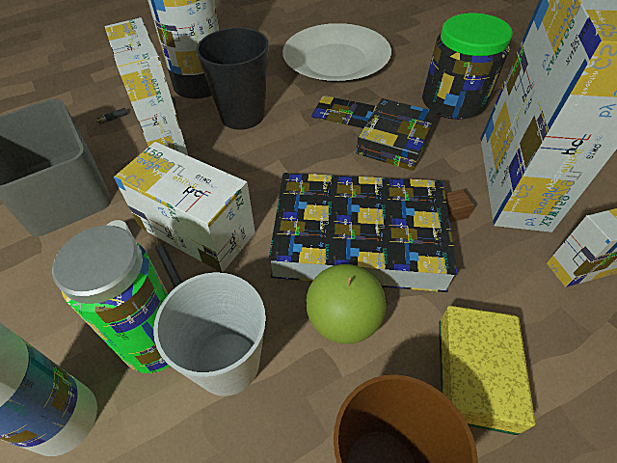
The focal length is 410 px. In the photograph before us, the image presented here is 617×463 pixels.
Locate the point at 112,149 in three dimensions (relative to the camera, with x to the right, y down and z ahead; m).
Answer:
(-0.275, -0.115, 0.560)

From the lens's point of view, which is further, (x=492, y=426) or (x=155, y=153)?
(x=155, y=153)

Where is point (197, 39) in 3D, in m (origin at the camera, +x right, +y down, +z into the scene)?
(-0.154, -0.265, 0.560)

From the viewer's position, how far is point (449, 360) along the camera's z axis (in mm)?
354

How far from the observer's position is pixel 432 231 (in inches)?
17.02

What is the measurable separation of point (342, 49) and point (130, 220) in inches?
17.87

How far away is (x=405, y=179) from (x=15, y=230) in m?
0.463

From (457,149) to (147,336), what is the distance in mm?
441

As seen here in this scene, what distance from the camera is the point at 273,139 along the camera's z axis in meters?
0.571

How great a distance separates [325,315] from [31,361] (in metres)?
0.219

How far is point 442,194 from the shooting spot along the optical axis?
46.3cm

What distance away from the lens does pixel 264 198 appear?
505 millimetres

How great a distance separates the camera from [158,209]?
407 mm

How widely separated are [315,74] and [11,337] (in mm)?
540

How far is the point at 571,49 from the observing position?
0.353 m

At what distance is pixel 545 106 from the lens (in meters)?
0.388

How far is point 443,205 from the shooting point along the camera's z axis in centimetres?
45.3

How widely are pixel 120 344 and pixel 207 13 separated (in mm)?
449

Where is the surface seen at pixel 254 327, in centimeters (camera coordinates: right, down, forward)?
(-4.8, 8.3, 35.7)
